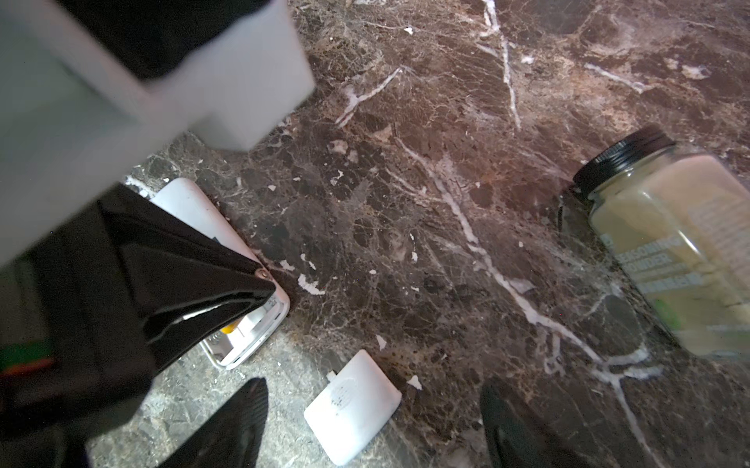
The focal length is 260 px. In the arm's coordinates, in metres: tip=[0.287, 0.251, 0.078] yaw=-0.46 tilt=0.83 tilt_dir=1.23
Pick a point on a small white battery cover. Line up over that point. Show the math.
Small white battery cover: pixel (352, 408)
Where the gripper would land: (382, 376)
Error right in the picture ≈ -0.018 m
Error up in the picture ≈ -0.016 m
Picture right, in the arm's axes = (cos(yaw), sin(yaw)) = (cos(-0.46), sin(-0.46)) = (0.896, -0.444)
Picture up, in the arm's axes = (-sin(yaw), cos(yaw)) = (0.444, 0.896)
Move = error right × picture right + error up × picture up = -0.018 × (0.896, -0.444) + (-0.016) × (0.444, 0.896) = (-0.023, -0.006) m
Target = tip + move = (0.287, 0.251) + (-0.023, -0.006) = (0.264, 0.245) m
Distance to move = √((-0.023)² + (-0.006)²) = 0.024 m
Already lined up (within 0.02 m)? 0.024 ≥ 0.02, so no
